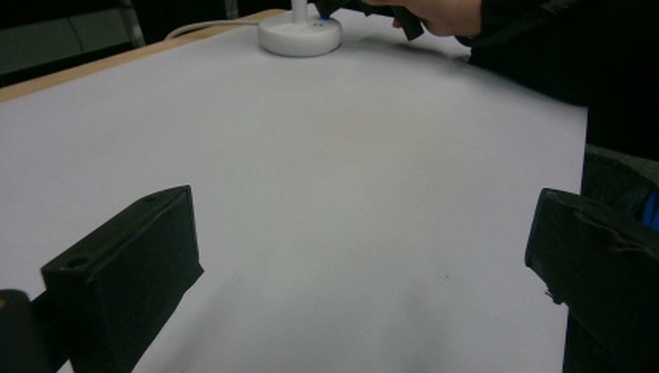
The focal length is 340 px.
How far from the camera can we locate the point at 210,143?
29.0 centimetres

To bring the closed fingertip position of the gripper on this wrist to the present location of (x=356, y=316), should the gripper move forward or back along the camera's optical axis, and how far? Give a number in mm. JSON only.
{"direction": "forward", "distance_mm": 59}

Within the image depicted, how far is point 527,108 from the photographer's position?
1.151 ft

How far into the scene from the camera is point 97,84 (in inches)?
14.84

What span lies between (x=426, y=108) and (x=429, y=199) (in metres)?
0.141

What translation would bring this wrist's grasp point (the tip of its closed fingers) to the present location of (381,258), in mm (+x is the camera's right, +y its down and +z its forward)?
(21, 35, 87)

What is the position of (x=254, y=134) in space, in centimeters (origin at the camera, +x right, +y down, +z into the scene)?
(-6.8, -4.7, 30.3)

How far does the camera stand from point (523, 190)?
250 millimetres

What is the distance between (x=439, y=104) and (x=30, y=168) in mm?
366

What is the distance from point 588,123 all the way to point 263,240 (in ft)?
1.200

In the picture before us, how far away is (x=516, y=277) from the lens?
19.1 cm

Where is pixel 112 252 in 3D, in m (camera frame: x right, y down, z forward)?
(-0.041, 0.012, 0.063)

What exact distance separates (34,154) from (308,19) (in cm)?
36.0

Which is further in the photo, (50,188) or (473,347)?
(50,188)

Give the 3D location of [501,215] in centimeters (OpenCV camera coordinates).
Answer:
(11.7, 1.9, 23.0)

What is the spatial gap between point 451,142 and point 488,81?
0.155 metres

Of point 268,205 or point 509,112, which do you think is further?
point 509,112

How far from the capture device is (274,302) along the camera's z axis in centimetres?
17.7

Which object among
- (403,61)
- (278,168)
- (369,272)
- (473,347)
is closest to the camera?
(473,347)

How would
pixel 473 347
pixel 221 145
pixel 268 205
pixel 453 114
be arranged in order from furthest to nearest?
pixel 453 114
pixel 221 145
pixel 268 205
pixel 473 347

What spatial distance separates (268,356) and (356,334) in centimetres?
4.3

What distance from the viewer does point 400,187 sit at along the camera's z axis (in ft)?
0.821

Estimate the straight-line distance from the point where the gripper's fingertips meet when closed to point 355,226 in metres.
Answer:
0.108

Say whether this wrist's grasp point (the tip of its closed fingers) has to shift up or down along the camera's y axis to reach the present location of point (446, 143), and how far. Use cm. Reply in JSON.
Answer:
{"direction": "up", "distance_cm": 4.5}

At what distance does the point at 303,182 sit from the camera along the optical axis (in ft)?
0.828

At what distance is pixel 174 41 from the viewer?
0.504 metres

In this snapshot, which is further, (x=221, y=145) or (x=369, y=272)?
(x=221, y=145)
